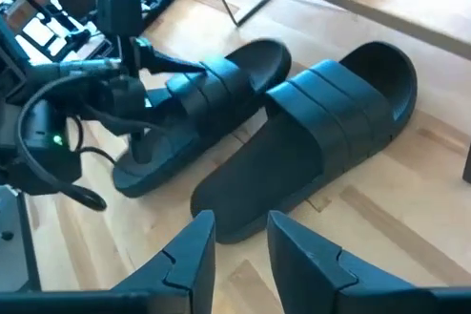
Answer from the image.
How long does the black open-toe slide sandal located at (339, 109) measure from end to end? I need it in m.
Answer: 0.270m
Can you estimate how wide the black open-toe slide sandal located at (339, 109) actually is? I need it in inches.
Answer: 4.3in
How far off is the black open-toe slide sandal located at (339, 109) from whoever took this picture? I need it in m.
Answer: 0.285m
